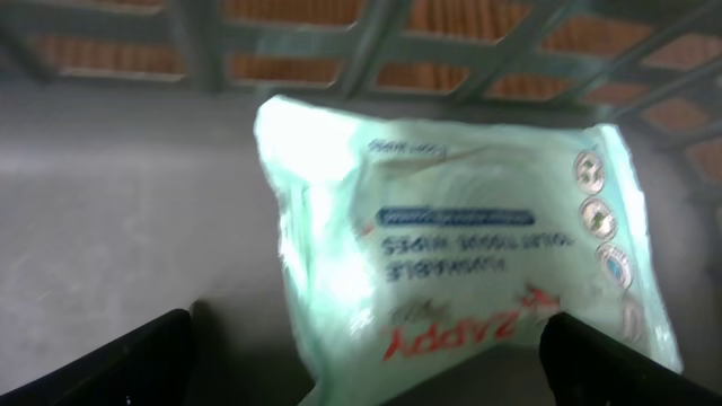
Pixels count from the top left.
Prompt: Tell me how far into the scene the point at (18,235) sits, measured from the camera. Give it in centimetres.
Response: 8.8

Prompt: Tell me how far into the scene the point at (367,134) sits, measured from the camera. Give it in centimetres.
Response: 10.2

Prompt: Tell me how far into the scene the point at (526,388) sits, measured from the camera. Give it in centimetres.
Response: 11.5

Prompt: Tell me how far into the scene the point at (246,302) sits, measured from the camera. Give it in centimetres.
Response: 10.1

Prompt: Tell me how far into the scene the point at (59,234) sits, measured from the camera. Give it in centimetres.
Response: 9.1

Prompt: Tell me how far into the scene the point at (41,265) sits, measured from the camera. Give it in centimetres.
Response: 8.9

